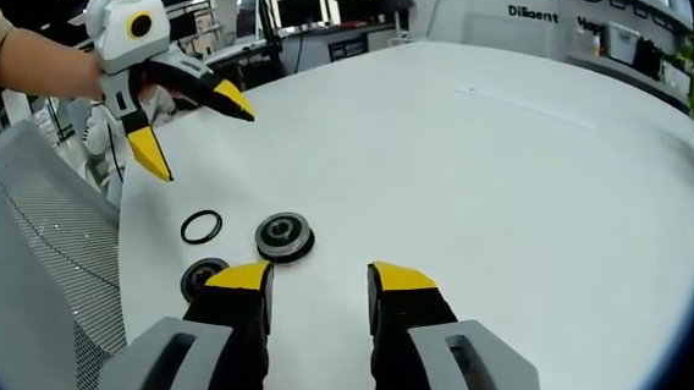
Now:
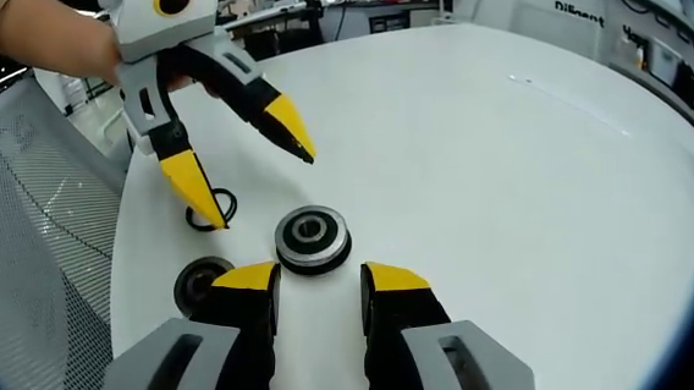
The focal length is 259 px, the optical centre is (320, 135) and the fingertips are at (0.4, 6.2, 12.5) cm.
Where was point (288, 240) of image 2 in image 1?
[265, 238]
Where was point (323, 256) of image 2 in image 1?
[292, 247]
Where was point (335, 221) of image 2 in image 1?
[299, 222]
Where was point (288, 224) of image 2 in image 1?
[265, 227]
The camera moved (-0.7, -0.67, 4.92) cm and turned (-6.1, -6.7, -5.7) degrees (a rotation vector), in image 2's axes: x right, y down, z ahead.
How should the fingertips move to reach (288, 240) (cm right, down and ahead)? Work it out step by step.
Match in image 1: (265, 238)
Lens distortion: small
Corrected for the turn = (265, 238) rotated by (6.1, 6.7, 5.7) degrees = (289, 202)
Parallax in y = 202 - 240 = -38 px
Pixels from centre = 202 - 135 = 67 px
Depth = (focal length * move down - pixels from centre * move ahead) / parallax = (259 * (-0.67) - 67 * 4.92) / (-38) = (-173.53 - 329.64) / (-38) = -503.17 / (-38) = 13.2 cm
Right of the camera: about -1.7 cm
Down from the camera: about 5.7 cm
From the fingertips = (right, down, depth) - fingertips = (-1.7, 5.7, 13.2) - (0.4, 6.2, 12.5) = (-2.1, -0.5, 0.7) cm
If I closed now, would that point be between the fingertips? maybe
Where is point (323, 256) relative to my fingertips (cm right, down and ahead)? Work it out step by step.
Match in image 1: (292, 247)
Lens distortion: small
Corrected for the turn = (292, 247) rotated by (6.1, 6.7, 5.7) degrees = (314, 213)
Parallax in y = 213 - 256 = -43 px
Pixels from centre = 213 - 135 = 78 px
Depth = (focal length * move down - pixels from centre * move ahead) / parallax = (259 * (-0.67) - 78 * 4.92) / (-43) = (-173.53 - 383.76) / (-43) = -557.29 / (-43) = 13.0 cm
Right of the camera: about 0.2 cm
Down from the camera: about 6.6 cm
From the fingertips = (right, down, depth) - fingertips = (0.2, 6.6, 13.0) - (0.4, 6.2, 12.5) = (-0.2, 0.4, 0.5) cm
If I closed now, would that point be between the fingertips? yes
